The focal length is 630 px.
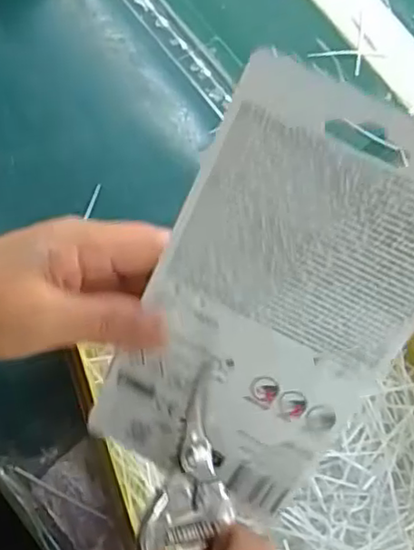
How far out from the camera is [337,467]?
35.4cm

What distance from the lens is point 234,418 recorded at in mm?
275

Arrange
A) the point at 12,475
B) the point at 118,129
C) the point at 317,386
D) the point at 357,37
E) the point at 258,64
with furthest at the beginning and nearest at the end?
the point at 357,37 → the point at 118,129 → the point at 12,475 → the point at 317,386 → the point at 258,64

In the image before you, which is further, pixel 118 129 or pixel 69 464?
pixel 118 129

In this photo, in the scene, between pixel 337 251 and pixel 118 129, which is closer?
pixel 337 251

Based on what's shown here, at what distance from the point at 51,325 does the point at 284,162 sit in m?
0.111

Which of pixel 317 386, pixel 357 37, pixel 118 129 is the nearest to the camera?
pixel 317 386

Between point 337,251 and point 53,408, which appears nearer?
point 337,251

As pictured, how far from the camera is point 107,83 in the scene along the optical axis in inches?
17.84

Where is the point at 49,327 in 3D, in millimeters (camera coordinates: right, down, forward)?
(-65, 22, 252)

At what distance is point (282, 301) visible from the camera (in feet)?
0.835

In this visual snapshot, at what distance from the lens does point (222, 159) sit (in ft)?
0.807

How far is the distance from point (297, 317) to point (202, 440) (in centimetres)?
6.4

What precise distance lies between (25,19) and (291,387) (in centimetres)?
34.6

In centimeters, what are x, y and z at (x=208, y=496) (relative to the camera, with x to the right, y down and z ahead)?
(0.1, 9.6, 26.4)

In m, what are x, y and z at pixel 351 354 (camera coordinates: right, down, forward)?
(0.057, 0.033, 0.256)

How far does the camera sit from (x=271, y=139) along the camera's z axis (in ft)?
0.779

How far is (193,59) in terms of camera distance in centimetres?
48.1

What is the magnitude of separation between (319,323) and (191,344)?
5.4 cm

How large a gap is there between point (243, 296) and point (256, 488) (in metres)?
0.093

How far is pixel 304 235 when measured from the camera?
24.6cm

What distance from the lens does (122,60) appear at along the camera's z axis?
1.530 feet
